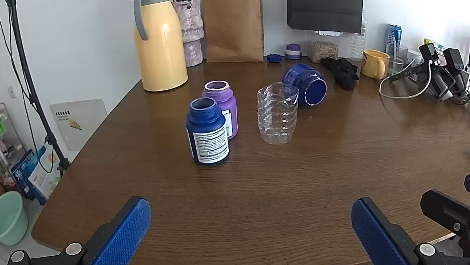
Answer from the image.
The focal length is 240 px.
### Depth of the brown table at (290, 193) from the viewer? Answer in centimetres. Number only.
32.9

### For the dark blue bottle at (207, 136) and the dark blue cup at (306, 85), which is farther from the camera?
dark blue cup

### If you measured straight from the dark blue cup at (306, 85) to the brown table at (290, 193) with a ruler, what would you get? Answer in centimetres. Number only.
25.1

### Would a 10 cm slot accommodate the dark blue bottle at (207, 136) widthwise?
yep

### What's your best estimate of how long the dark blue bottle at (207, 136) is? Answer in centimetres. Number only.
10.8

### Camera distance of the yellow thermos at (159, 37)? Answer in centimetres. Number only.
55.9

